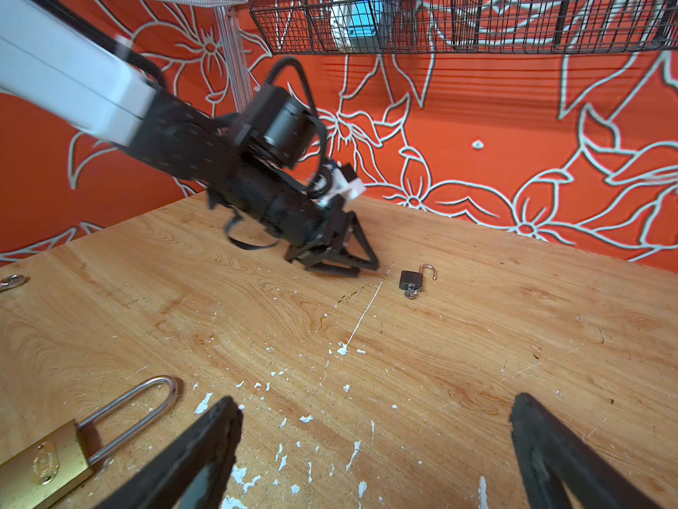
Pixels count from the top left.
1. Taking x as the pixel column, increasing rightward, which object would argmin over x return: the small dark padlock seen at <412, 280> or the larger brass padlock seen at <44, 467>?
The larger brass padlock
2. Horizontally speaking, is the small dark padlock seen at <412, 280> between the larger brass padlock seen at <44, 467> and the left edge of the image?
No
